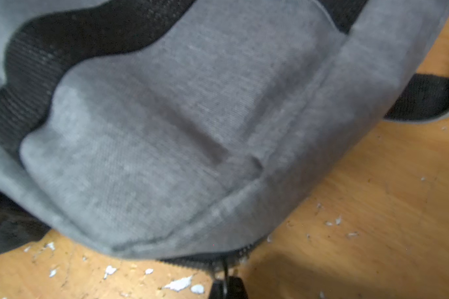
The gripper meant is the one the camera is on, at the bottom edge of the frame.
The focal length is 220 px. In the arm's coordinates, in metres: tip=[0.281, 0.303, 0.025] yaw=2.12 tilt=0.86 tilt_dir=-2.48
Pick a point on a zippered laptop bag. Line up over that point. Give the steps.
Zippered laptop bag: at (157, 124)
Spot straight below the gripper: (223, 287)
Error right in the image ≈ -0.014 m
Error up in the image ≈ 0.051 m
Image right, in the arm's axes = (cos(yaw), sin(yaw)) = (cos(2.12), sin(2.12)) = (-0.522, 0.853)
Image up, in the arm's axes = (-sin(yaw), cos(yaw)) = (-0.853, -0.522)
Move = error right × image right + error up × image up = -0.014 × (-0.522, 0.853) + 0.051 × (-0.853, -0.522) = (-0.036, -0.039) m
Goal = tip + move = (0.281, 0.303) + (-0.036, -0.039) = (0.245, 0.264) m
Distance to move = √((-0.036)² + (-0.039)²) = 0.053 m
Lined up to begin with (within 0.02 m)? 0.053 ≥ 0.02, so no
